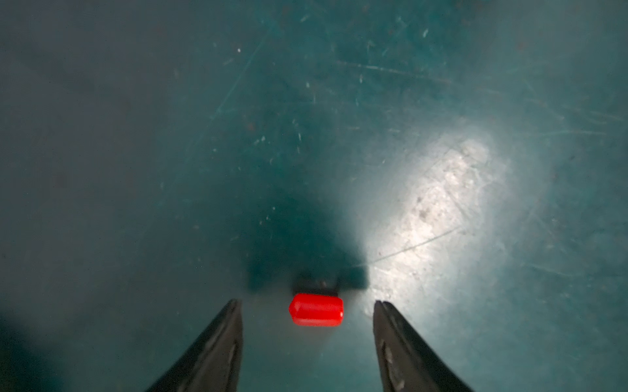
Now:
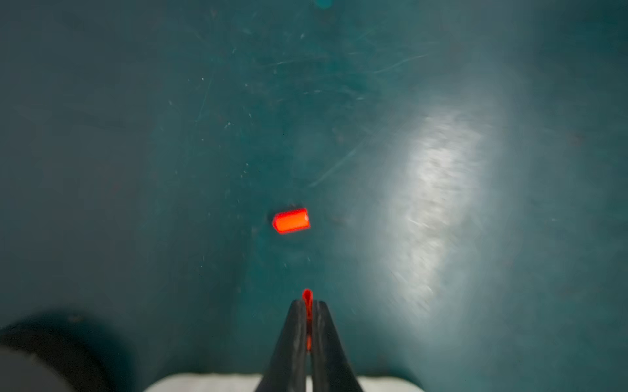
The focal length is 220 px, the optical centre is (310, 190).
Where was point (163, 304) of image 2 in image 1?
[105, 363]
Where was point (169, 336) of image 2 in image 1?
out of view
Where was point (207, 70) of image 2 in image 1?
[241, 47]
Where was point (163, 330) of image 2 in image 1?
out of view
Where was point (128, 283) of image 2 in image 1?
[59, 326]
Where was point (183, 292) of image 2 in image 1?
[136, 355]
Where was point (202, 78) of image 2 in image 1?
[230, 59]
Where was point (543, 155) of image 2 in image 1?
out of view
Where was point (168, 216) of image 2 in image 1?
[133, 255]
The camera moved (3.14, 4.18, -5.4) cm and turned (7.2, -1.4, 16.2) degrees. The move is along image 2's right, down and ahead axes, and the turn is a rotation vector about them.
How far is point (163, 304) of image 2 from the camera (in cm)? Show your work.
Same point in image 1: (105, 363)
Lens distortion: small, but non-square pixels can throw off triangulation
Estimated depth ≈ 14.9 cm
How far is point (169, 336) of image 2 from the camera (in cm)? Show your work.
Same point in image 1: out of view, so can't triangulate
Estimated depth ≈ 15.0 cm
